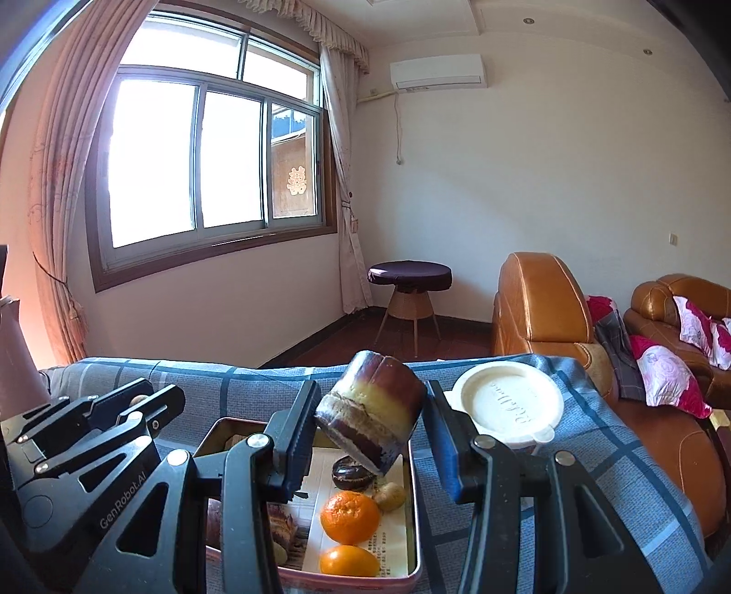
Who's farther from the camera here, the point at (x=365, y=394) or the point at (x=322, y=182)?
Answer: I'd go with the point at (x=322, y=182).
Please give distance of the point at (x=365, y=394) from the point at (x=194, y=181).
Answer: Best guess: 1.56 meters.
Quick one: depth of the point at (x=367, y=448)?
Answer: 0.08 meters.
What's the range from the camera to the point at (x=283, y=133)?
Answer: Approximately 1.68 meters.
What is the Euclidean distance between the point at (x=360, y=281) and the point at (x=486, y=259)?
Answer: It comes to 1.10 meters.
